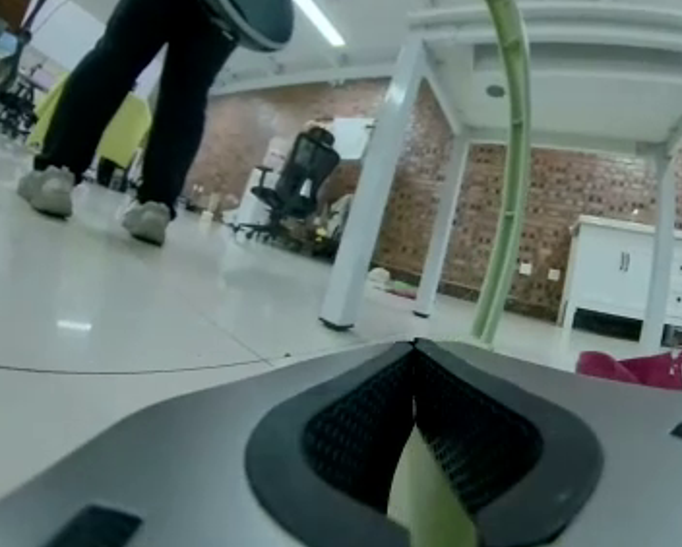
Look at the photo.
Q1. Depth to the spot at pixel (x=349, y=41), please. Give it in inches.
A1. Roughly 127.8 inches.

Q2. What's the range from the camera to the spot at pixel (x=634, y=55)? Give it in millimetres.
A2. It's 289 millimetres away.

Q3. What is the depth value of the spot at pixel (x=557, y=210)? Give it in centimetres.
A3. Estimated at 205.8 centimetres.

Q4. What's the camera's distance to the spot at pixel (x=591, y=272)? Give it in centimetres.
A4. It's roughly 155.0 centimetres from the lens.

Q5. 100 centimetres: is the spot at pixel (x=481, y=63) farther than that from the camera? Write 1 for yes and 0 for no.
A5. 0

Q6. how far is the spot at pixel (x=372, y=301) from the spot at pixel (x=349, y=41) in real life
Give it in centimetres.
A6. That's roughly 390.4 centimetres.

